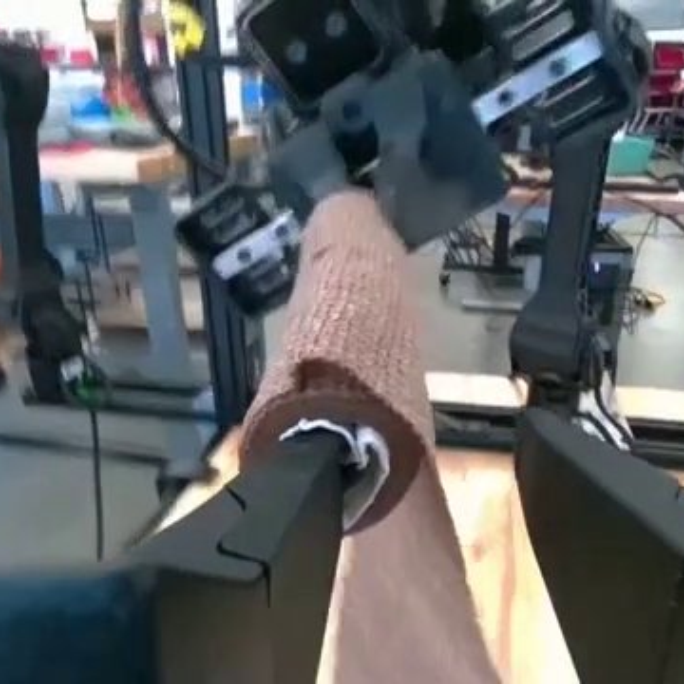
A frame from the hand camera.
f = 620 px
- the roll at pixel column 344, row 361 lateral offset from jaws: 15mm left
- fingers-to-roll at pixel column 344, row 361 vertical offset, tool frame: 16mm up
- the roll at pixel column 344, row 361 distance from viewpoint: 102mm
